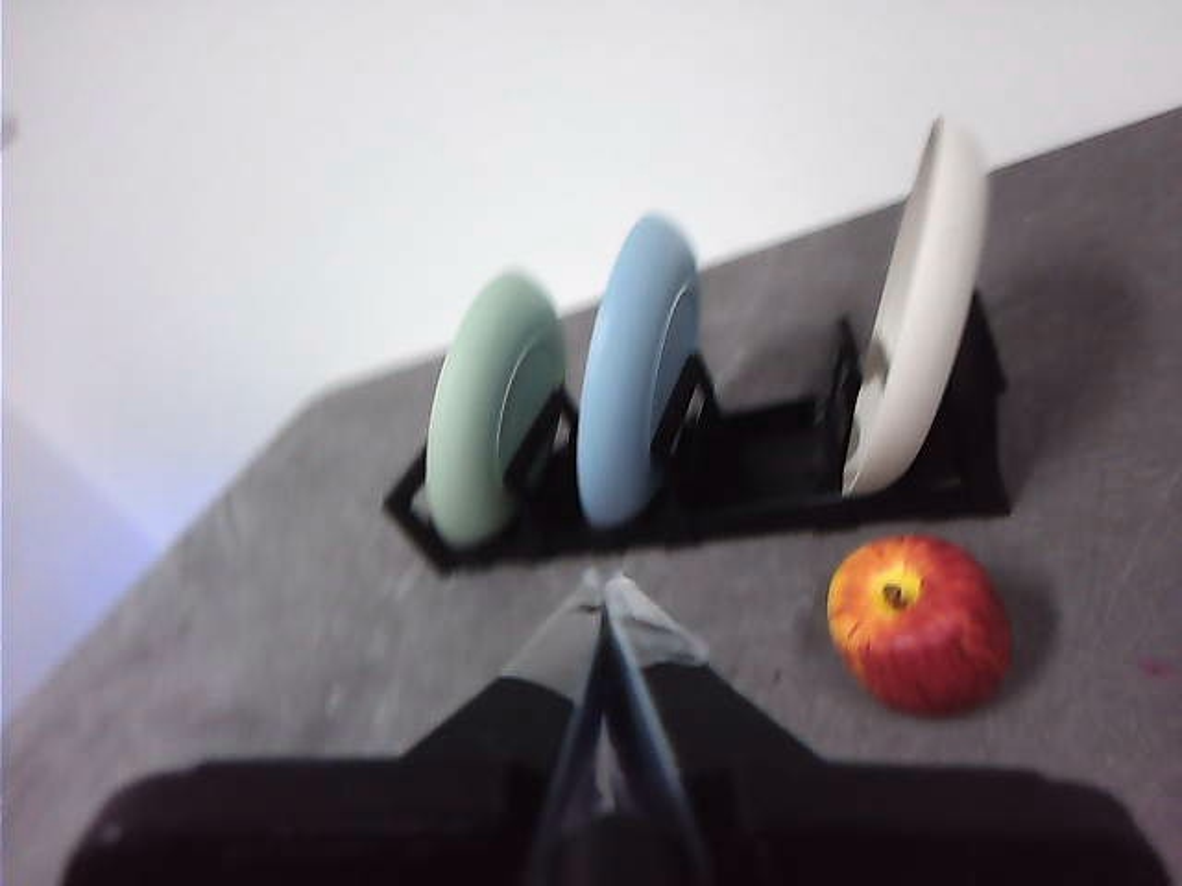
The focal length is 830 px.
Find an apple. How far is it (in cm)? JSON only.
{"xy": [916, 613], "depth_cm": 32.9}
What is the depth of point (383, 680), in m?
0.566
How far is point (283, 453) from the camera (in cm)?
103.0
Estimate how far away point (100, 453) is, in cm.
128.4
